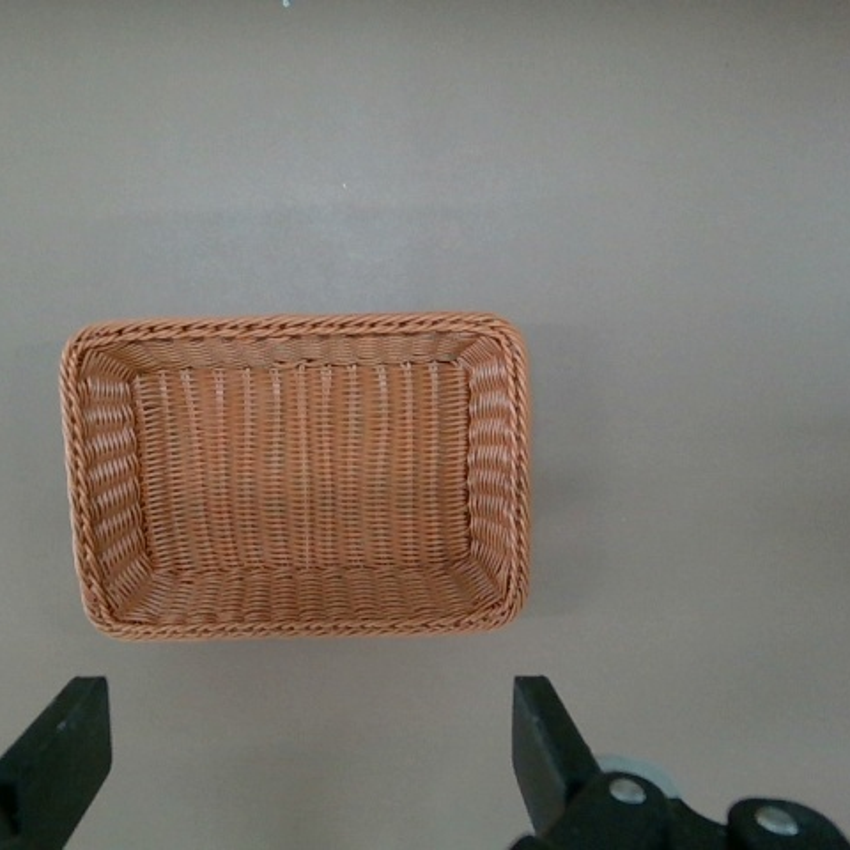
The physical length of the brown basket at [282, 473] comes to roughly 33.7 cm.
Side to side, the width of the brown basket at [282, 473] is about 23.4 cm.
